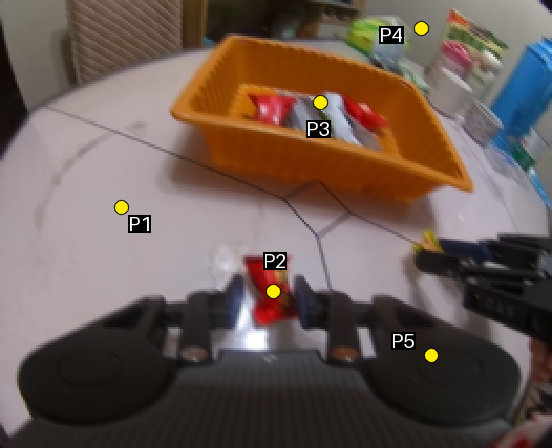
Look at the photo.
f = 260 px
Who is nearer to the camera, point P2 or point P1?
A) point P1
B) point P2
B
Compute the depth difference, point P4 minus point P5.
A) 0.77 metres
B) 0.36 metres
A
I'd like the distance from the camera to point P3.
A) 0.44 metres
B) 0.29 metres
B
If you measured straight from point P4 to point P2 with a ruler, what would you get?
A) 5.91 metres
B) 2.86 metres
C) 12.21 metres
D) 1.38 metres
D
